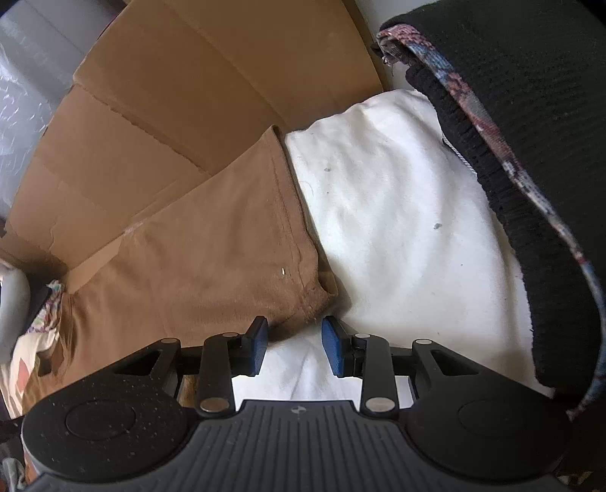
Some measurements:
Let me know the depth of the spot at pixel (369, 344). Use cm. about 9.0 cm
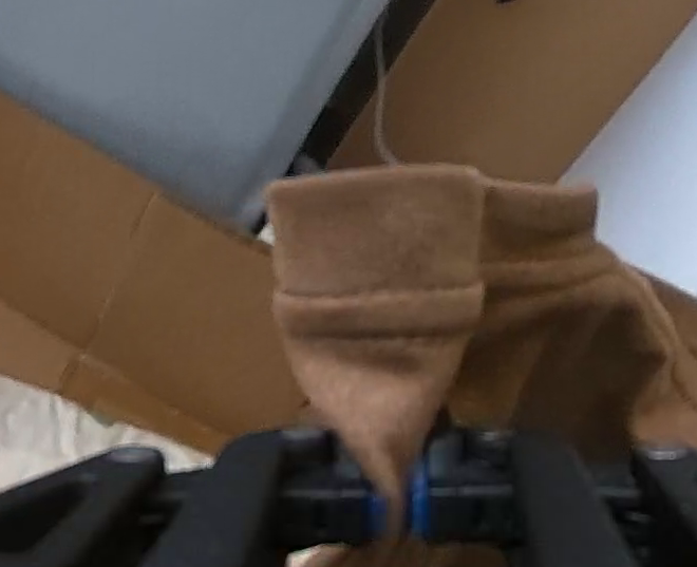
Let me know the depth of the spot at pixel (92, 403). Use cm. about 68.9 cm
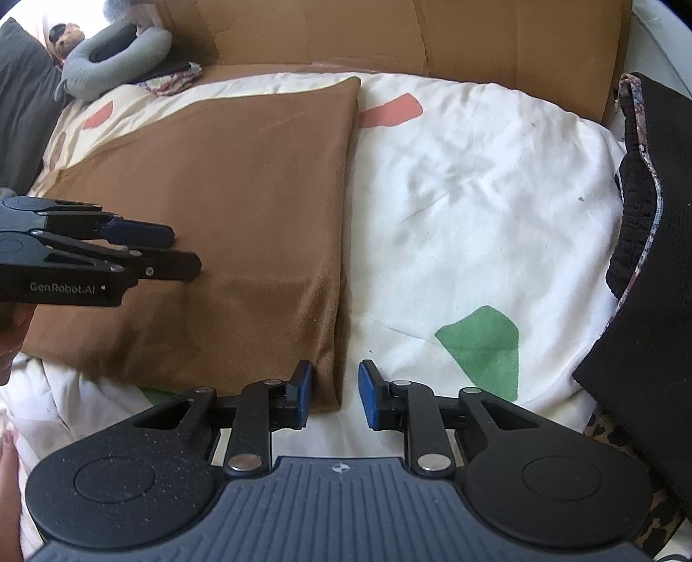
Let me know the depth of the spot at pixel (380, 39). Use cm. about 32.9 cm
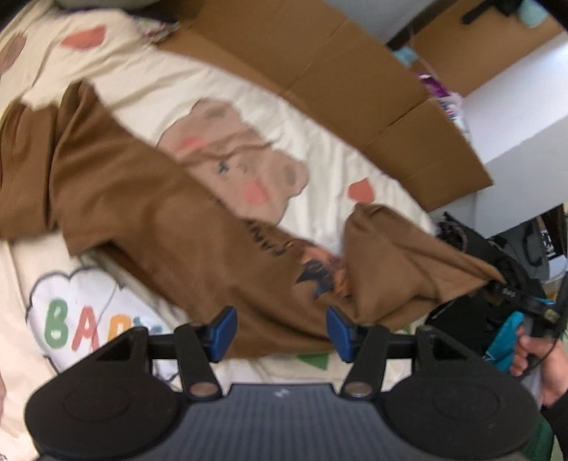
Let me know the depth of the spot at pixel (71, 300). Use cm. about 17.9 cm
